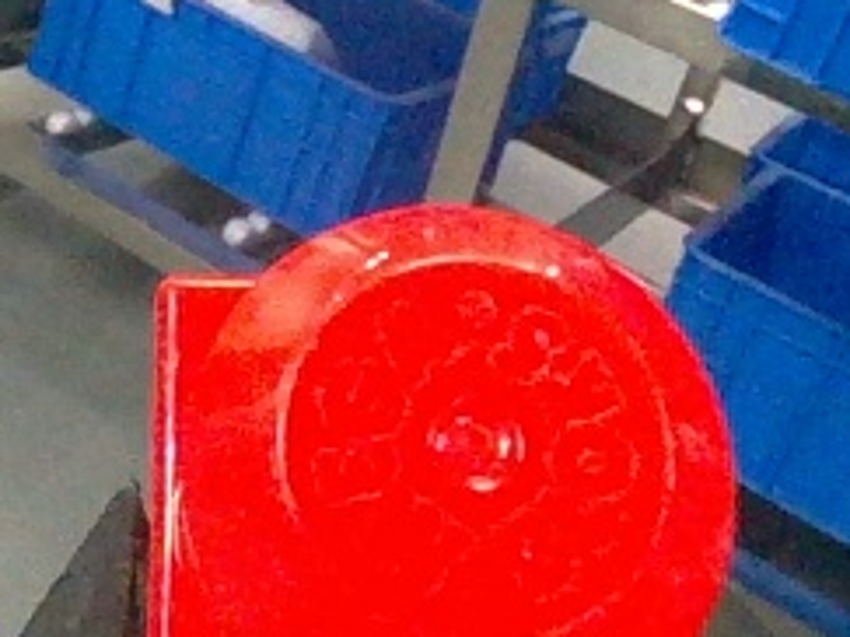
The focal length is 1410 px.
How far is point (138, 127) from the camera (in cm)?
141.7
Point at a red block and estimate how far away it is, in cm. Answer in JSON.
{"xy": [442, 505], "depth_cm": 7.1}
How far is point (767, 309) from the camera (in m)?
1.11
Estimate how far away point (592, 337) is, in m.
0.07
